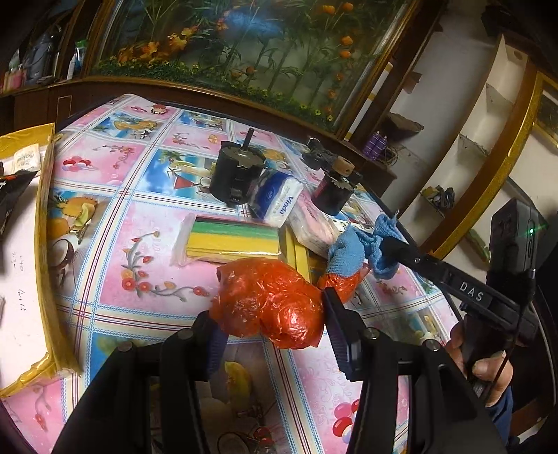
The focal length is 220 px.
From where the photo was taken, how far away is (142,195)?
20.7 cm

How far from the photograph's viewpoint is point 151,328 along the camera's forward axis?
0.121 metres

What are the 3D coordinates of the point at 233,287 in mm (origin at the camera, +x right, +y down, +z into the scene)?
(-21, 25, 97)

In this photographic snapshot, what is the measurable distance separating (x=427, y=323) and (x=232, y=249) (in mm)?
316

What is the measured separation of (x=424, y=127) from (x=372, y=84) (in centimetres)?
61.0

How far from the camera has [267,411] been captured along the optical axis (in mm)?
110

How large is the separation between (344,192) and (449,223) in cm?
122.3

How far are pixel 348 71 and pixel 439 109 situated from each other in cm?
85.9

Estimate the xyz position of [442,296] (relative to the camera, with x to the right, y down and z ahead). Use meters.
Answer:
(0.337, 0.125, 0.334)

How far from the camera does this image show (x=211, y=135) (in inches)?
16.42

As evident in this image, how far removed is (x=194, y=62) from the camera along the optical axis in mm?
885

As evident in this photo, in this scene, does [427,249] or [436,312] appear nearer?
[436,312]

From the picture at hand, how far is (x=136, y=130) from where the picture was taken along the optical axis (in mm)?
306

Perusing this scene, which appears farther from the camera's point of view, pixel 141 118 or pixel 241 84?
pixel 241 84

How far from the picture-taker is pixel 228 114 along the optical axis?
110.0 centimetres

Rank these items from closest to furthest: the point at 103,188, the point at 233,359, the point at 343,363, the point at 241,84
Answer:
the point at 343,363, the point at 233,359, the point at 103,188, the point at 241,84

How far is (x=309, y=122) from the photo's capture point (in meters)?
1.329

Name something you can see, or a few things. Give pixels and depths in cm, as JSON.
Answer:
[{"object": "orange bag", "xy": [269, 304], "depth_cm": 9.4}]
